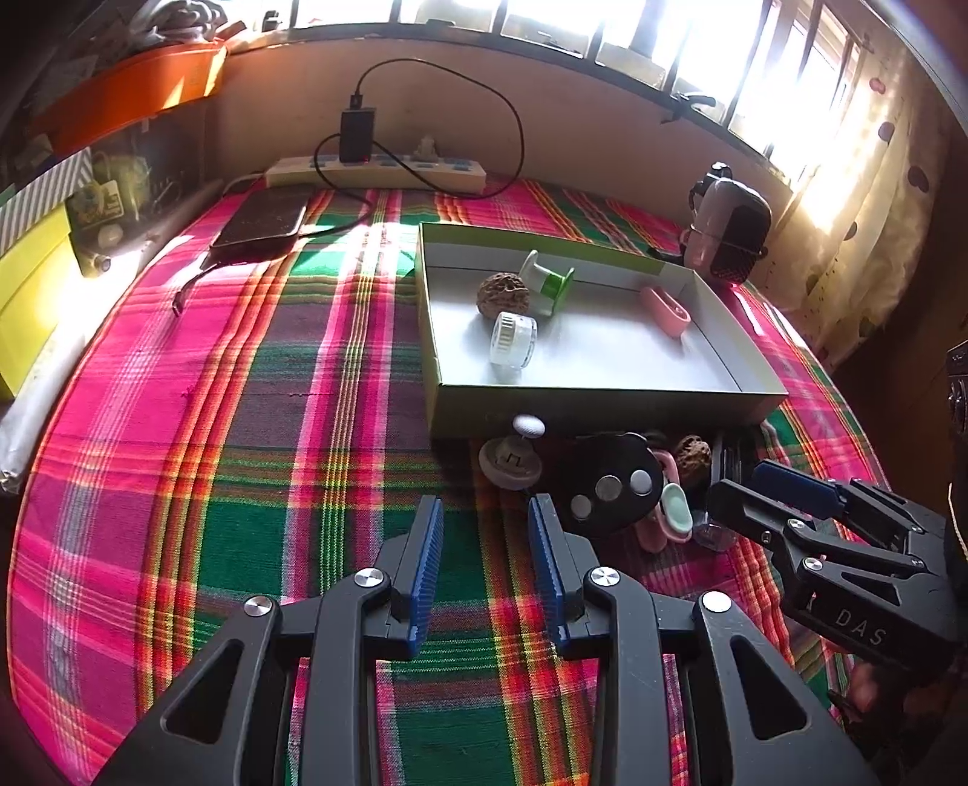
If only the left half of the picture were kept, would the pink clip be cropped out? yes
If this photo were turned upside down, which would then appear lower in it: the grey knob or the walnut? the walnut
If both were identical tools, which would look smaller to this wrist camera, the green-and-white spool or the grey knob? the green-and-white spool
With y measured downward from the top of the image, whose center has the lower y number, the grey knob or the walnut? the walnut
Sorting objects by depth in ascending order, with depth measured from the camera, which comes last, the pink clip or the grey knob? the pink clip
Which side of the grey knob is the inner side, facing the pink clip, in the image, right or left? right
